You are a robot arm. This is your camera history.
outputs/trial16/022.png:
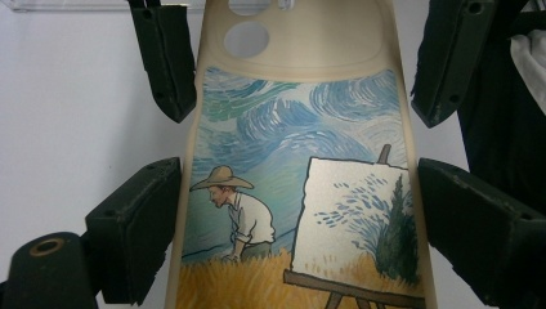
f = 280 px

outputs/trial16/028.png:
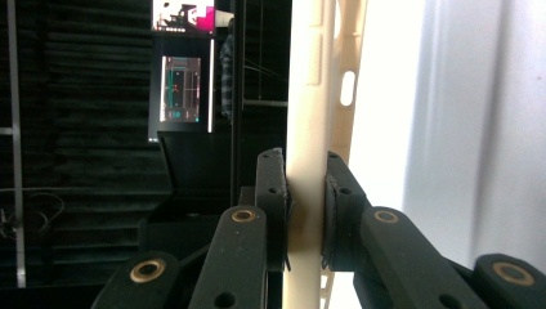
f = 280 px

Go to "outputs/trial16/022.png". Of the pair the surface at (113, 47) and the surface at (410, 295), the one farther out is the surface at (113, 47).
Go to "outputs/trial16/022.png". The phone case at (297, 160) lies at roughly 86 millimetres from the camera.
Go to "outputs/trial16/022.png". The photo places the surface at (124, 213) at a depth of 60 millimetres.
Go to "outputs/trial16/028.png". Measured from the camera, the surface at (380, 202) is 239 millimetres away.
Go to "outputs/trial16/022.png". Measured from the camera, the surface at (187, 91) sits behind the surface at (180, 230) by 31 millimetres.
